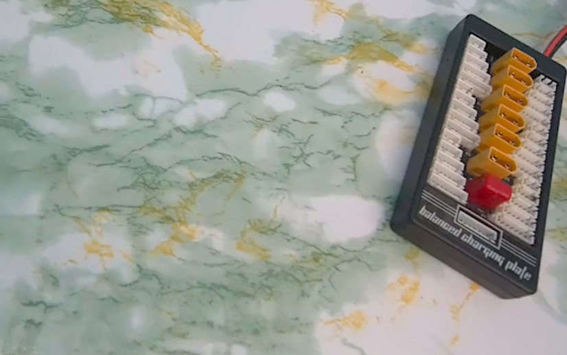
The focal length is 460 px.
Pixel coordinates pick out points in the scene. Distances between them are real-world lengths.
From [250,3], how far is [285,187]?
0.11m

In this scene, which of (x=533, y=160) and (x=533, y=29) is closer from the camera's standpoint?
(x=533, y=160)

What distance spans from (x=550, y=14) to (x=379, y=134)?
0.593ft

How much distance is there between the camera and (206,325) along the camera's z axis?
0.690 feet

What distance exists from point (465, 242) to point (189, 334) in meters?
0.14

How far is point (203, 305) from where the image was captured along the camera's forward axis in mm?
212

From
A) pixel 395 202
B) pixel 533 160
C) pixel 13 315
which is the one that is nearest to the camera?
pixel 13 315

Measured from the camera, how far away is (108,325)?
0.19 meters

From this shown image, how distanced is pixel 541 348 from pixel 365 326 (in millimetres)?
93

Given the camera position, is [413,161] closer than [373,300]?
No

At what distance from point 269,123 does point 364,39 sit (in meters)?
0.09

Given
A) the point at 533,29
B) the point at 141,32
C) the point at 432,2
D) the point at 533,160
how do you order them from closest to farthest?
the point at 141,32 → the point at 533,160 → the point at 432,2 → the point at 533,29

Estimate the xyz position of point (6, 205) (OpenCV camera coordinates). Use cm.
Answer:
(-12.5, 1.2, 19.0)

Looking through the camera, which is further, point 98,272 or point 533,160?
point 533,160

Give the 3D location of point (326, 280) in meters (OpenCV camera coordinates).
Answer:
(0.018, 0.045, 0.238)

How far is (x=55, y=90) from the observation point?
21.4cm

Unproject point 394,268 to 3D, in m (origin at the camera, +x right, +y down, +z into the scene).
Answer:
(0.052, 0.041, 0.254)

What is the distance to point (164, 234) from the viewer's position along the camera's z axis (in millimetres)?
214

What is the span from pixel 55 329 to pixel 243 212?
3.89 inches

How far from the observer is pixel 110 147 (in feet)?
0.71

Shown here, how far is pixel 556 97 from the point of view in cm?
30.9

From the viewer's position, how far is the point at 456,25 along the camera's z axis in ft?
1.08

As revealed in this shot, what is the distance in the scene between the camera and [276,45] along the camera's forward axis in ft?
0.89
